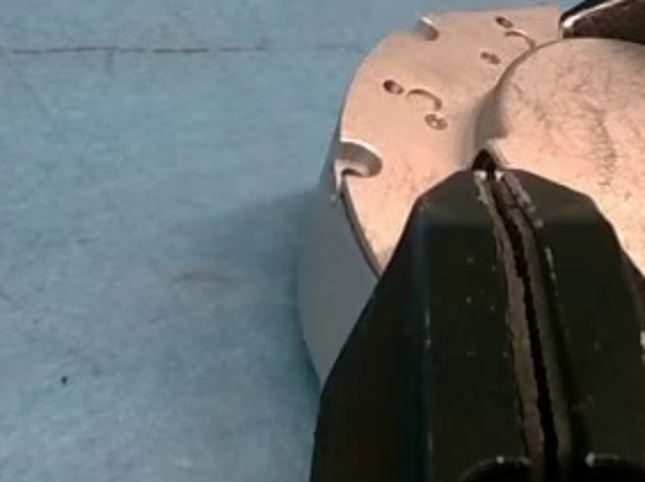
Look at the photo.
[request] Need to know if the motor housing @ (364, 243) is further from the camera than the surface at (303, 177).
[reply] no
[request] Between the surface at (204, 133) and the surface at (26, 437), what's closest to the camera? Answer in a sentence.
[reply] Of the surface at (204, 133) and the surface at (26, 437), the shallower in depth is the surface at (26, 437).
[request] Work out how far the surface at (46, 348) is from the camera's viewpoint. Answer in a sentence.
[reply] The surface at (46, 348) sits 123mm from the camera.
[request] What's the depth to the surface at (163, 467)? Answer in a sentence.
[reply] The surface at (163, 467) sits 116mm from the camera.
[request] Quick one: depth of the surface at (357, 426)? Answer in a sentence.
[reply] The distance from the camera to the surface at (357, 426) is 67mm.
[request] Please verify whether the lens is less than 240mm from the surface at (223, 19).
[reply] yes
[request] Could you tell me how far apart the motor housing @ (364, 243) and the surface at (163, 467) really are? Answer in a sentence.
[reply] The real-world distance between the motor housing @ (364, 243) and the surface at (163, 467) is approximately 37mm.
